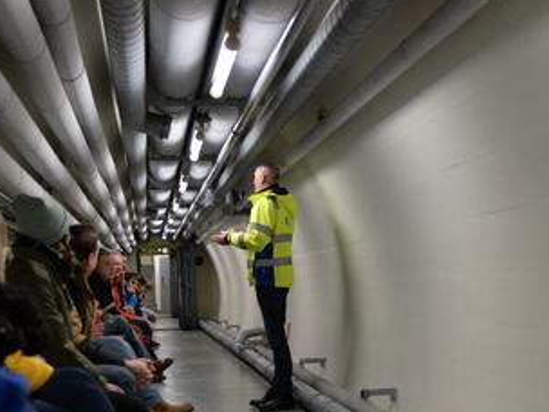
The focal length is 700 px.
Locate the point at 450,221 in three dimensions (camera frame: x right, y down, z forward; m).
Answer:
(0.90, 0.08, 3.49)

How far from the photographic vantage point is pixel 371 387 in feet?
15.9

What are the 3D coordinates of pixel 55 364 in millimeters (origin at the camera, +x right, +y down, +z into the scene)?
(-801, 600, 2705)

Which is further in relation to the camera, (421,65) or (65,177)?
(65,177)

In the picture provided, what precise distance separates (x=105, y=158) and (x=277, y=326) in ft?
11.1

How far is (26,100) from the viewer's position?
5.24 metres

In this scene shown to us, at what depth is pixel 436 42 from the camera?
3.20 meters

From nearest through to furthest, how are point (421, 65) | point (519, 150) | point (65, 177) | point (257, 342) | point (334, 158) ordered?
point (519, 150)
point (421, 65)
point (334, 158)
point (65, 177)
point (257, 342)

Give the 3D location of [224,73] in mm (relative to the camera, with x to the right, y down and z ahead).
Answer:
(-323, -941, 5324)

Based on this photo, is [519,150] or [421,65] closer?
[519,150]

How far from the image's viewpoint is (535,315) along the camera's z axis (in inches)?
106

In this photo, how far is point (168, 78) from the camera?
6087 mm

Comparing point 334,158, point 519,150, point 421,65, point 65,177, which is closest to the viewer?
point 519,150

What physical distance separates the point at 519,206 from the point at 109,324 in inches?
132

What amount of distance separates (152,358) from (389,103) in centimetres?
300

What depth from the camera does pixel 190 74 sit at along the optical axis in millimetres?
5952

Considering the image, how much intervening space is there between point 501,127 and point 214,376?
16.8 ft

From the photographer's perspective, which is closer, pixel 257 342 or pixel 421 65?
pixel 421 65

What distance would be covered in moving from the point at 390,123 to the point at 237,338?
5581 millimetres

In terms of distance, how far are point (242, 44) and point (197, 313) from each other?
10.4 m

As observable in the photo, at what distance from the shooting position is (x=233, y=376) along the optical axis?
7341mm

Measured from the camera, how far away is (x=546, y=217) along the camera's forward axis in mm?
2582

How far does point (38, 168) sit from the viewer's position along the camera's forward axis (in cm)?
524
